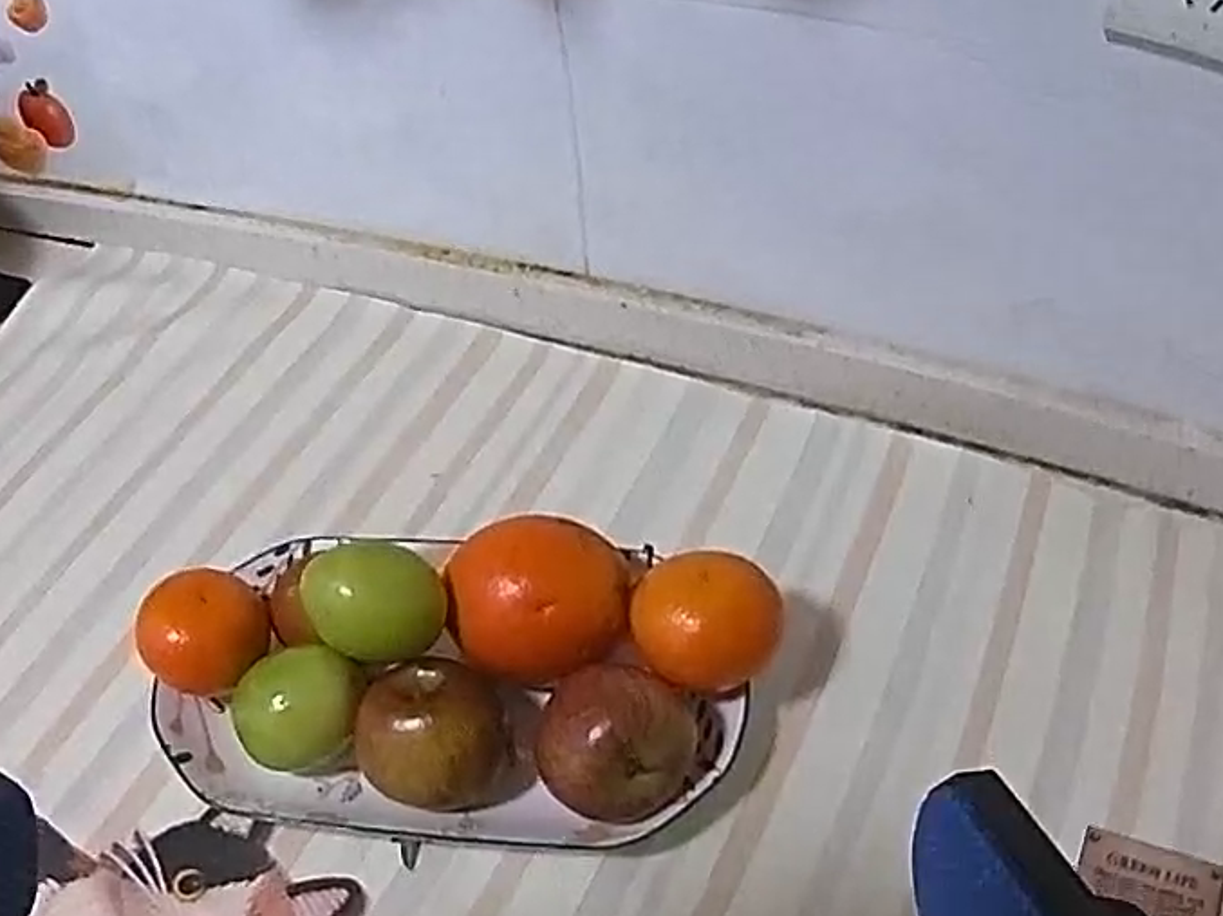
| the green apple at x=373, y=597 width (cm) | 6.1 |
| distance camera to the oval plate at x=223, y=775 (cm) | 49.4 |
| the brown card at x=1176, y=891 depth (cm) | 39.2 |
